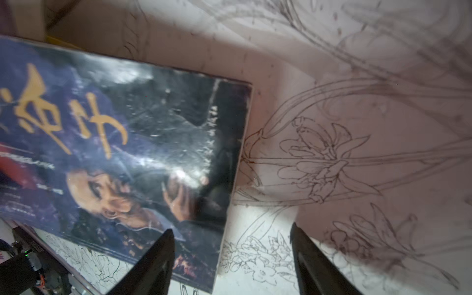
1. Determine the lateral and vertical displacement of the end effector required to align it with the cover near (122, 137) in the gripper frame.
Jog 2.5 inches left and 1.8 inches up.
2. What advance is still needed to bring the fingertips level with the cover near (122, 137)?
Estimated 1.1 inches.
